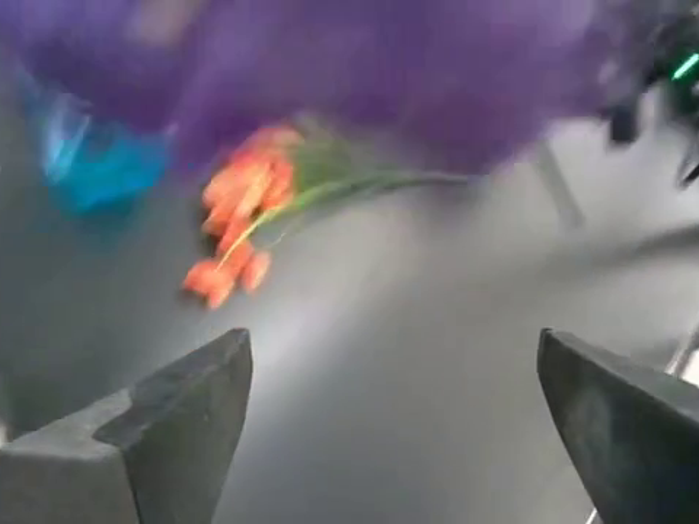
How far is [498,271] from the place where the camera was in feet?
1.518

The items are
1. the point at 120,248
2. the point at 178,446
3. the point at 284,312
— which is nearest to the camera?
the point at 178,446

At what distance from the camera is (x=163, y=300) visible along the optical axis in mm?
327

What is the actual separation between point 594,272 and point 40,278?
52.3 cm

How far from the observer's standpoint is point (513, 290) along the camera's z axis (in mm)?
467

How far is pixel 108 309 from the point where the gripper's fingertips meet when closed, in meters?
0.265

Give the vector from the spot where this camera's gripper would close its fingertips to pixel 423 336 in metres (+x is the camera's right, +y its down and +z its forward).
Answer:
(0.053, 0.046, 0.304)

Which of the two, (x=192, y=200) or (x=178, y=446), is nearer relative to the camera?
(x=178, y=446)

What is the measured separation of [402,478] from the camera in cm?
38.4

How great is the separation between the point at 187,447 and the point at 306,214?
12.48 inches

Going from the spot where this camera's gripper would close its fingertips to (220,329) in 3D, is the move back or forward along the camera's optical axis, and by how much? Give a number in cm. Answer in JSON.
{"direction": "forward", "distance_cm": 23.1}

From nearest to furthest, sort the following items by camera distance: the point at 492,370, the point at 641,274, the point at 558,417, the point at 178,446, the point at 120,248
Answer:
the point at 178,446
the point at 558,417
the point at 120,248
the point at 492,370
the point at 641,274

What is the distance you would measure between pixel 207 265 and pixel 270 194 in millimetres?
69

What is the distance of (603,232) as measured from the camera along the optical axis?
0.542 m

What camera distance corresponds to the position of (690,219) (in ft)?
2.053

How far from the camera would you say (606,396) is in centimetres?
8.1

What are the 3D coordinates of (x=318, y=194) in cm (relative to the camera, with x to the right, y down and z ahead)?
(-2.6, -5.6, 39.0)

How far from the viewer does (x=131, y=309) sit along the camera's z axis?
1.042ft

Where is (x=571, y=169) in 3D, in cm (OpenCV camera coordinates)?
(25.4, -10.6, 53.5)

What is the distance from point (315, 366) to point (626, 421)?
1.000 feet

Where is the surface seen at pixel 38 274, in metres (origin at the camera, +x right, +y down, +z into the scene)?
(-0.196, 0.008, 0.297)

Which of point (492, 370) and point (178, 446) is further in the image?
point (492, 370)

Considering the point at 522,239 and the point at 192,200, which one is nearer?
the point at 192,200

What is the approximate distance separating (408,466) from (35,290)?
30.3 cm

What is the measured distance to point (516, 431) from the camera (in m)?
0.441

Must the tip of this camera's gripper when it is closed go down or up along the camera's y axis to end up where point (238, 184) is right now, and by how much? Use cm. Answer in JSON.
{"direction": "up", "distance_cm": 7.5}

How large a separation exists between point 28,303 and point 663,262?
0.662 m
